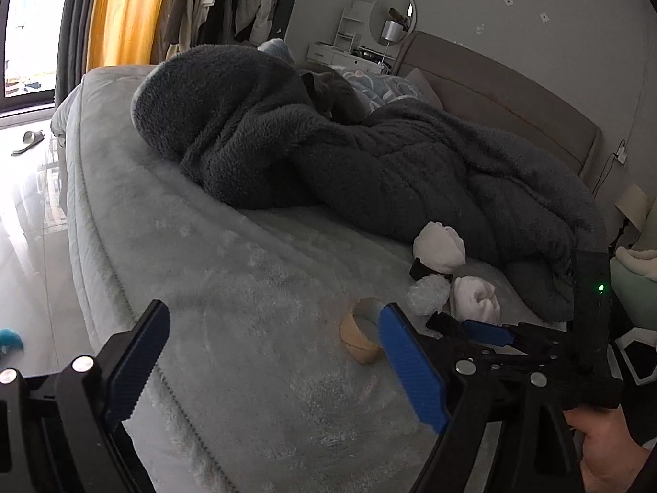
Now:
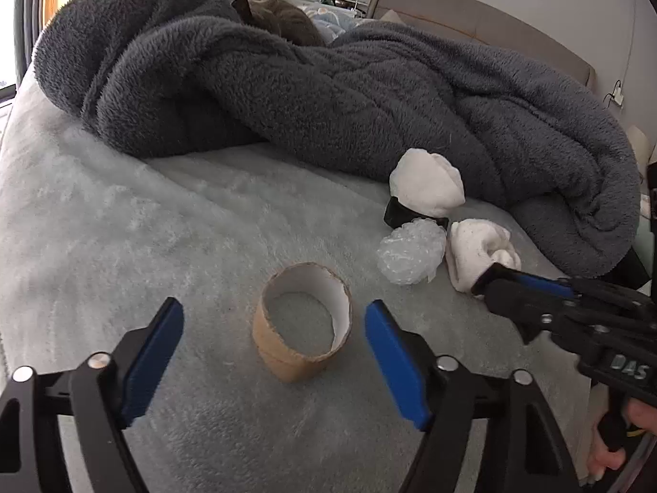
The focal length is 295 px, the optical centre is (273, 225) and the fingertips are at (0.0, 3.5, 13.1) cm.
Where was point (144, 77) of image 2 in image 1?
[257, 152]
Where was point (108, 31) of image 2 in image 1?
[217, 98]
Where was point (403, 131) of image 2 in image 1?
[427, 207]
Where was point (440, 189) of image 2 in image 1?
[449, 253]
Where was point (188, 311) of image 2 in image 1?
[303, 322]
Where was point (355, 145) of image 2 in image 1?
[393, 217]
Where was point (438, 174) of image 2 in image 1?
[448, 242]
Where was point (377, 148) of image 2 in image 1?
[407, 220]
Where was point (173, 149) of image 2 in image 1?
[261, 204]
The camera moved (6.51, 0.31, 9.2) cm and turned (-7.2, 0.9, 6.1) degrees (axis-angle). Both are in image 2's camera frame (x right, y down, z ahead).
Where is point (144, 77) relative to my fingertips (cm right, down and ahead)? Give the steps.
Match in image 1: (257, 152)
Lens distortion: too large to triangulate
Depth: about 18.2 cm
Right of the camera: about -9.5 cm
Down from the camera: about -10.8 cm
Offset = (right, down, depth) - fingertips = (-9.5, -10.8, 18.2) - (0.0, 3.5, 13.1) = (-9.5, -14.3, 5.1) cm
Would the fingertips close on that exact spot? no
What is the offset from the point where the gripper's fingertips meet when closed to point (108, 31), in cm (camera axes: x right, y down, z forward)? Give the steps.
Match in image 1: (217, 98)
Lens distortion: too large to triangulate
Depth: about 19.4 cm
Right of the camera: about -15.0 cm
Down from the camera: about -17.6 cm
Offset = (right, down, depth) - fingertips = (-15.0, -17.6, 19.4) - (0.0, 3.5, 13.1) = (-15.0, -21.1, 6.3) cm
Would the fingertips close on that exact spot? no
